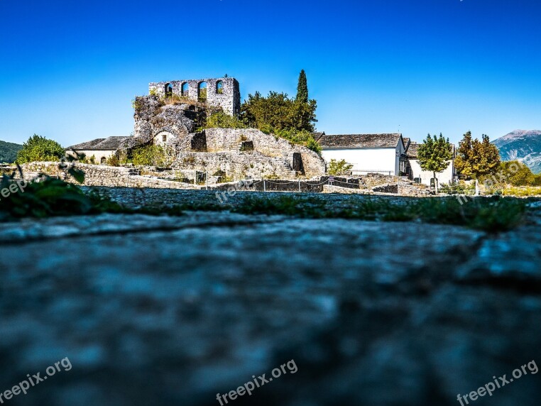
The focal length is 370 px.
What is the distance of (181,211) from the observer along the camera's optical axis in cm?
302

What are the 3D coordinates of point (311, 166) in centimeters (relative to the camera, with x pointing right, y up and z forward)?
(319, 286, 2924)

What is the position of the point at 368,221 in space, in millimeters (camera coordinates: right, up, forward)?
(673, -128, 2562)

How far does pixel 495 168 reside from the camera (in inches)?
1583

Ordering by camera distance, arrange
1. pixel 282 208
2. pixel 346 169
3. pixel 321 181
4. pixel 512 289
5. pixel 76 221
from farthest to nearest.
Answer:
pixel 346 169 → pixel 321 181 → pixel 282 208 → pixel 76 221 → pixel 512 289

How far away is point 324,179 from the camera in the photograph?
893 inches

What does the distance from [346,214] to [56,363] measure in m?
2.84

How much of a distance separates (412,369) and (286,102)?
3736cm

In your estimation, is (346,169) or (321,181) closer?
(321,181)

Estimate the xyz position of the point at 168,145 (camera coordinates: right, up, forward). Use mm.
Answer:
(-8047, 4575, 29615)

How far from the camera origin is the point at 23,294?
2.52ft

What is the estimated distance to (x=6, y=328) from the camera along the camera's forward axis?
2.01 ft

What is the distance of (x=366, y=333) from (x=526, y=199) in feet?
23.0

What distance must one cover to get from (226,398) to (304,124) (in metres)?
38.2

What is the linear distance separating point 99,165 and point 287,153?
1391cm

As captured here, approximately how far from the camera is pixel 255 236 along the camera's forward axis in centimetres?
163

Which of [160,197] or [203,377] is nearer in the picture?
[203,377]

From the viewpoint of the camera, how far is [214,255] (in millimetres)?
1176

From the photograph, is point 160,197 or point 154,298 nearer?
point 154,298

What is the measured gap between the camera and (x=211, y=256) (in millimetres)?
1166

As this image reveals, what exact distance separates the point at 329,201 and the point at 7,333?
5.65m

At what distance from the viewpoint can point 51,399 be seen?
475 mm

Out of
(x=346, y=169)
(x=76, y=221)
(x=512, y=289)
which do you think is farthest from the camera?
(x=346, y=169)
